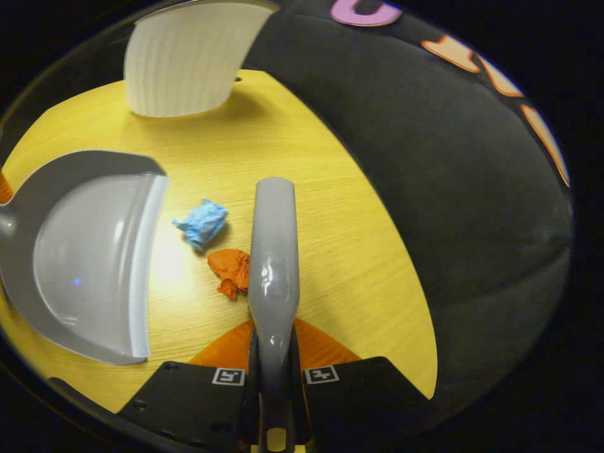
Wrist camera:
Q: Range to the spot at (392, 253), in centimetres? No need to be exact.
A: The distance from the camera to the spot at (392, 253) is 25 cm.
Q: Range to the orange paper @ (231, 270), in centimetres? No need to be exact.
A: The distance from the camera to the orange paper @ (231, 270) is 14 cm.
Q: Range to the spot at (385, 367), in centimetres? No need to be exact.
A: The distance from the camera to the spot at (385, 367) is 6 cm.
Q: Range to the broom @ (274, 264), in centimetres? No need to be exact.
A: The distance from the camera to the broom @ (274, 264) is 12 cm.
Q: Range to the spot at (243, 353), in centimetres? No need to be exact.
A: The distance from the camera to the spot at (243, 353) is 8 cm.
Q: Range to the blue paper @ (202, 223), in centimetres? No need to be exact.
A: The distance from the camera to the blue paper @ (202, 223) is 15 cm.
